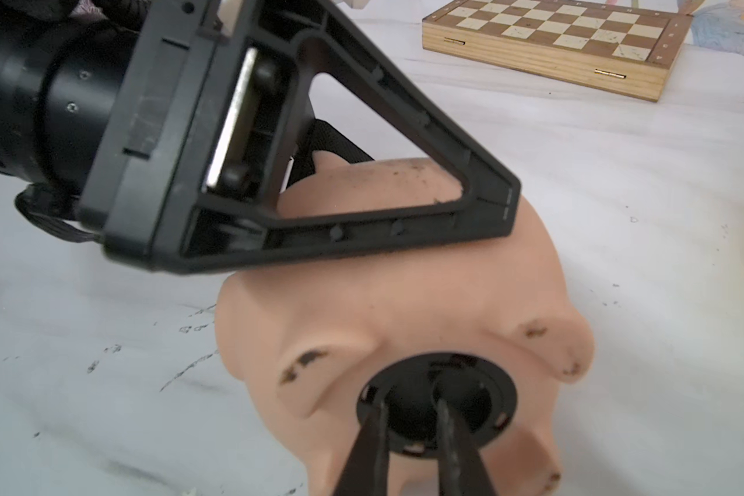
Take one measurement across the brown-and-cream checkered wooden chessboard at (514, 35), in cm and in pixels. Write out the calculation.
Physical span ≈ 23.8 cm
Edge pixels: (423, 23), (675, 58)
Span in the image = √((675 - 423)² + (58 - 23)²) = 254 px
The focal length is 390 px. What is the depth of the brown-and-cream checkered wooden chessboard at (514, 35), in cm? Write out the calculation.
Depth = focal length × physical span / span in the image = 390 × 23.8 / 254 = 36.5 cm
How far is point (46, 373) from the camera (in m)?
0.189
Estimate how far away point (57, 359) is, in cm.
19.4
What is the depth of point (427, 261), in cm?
9.6
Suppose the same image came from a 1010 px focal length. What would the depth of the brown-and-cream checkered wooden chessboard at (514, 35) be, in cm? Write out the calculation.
Depth = focal length × physical span / span in the image = 1010 × 23.8 / 254 = 94.6 cm
